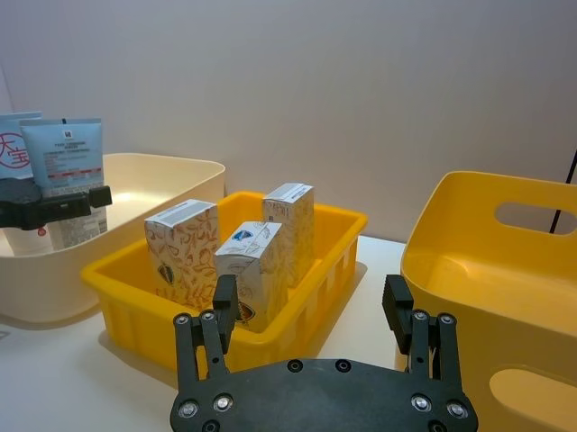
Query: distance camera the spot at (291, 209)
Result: About 35.1 cm from the camera.
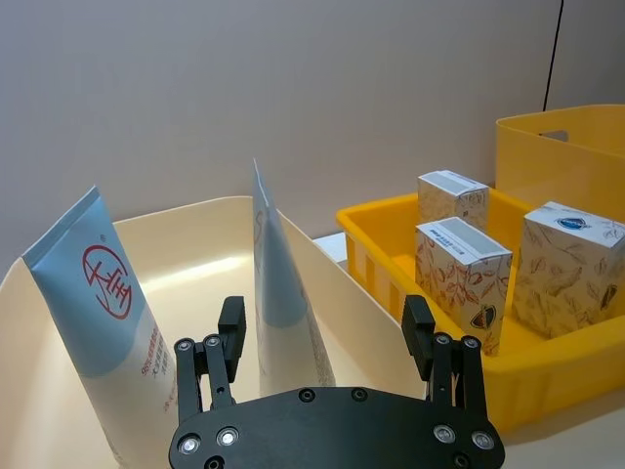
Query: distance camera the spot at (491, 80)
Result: About 51.2 cm from the camera.
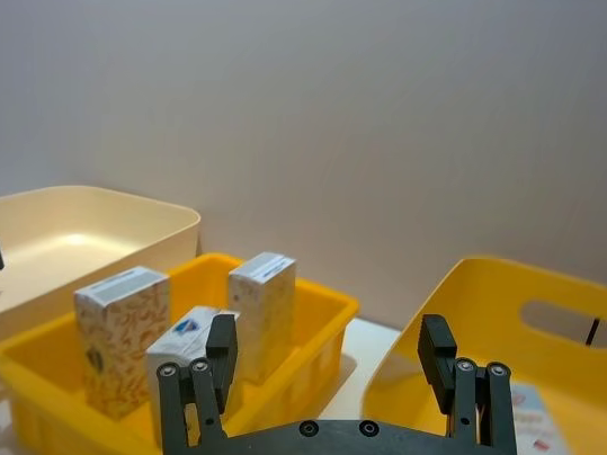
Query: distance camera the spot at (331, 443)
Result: About 11.5 cm from the camera.
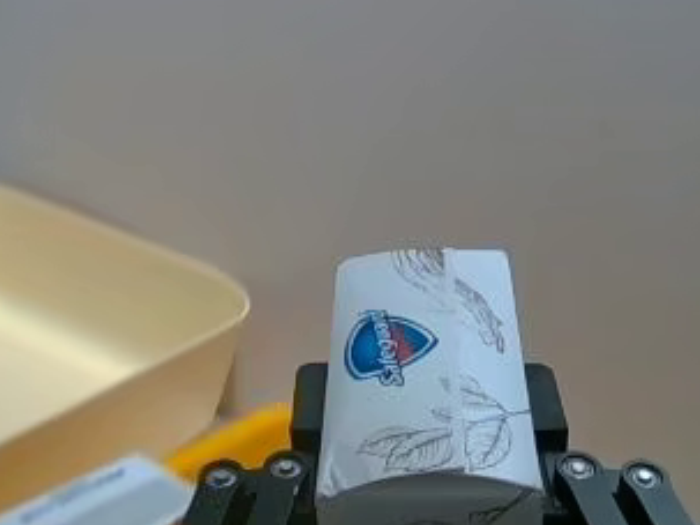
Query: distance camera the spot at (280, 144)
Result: About 49.7 cm from the camera.
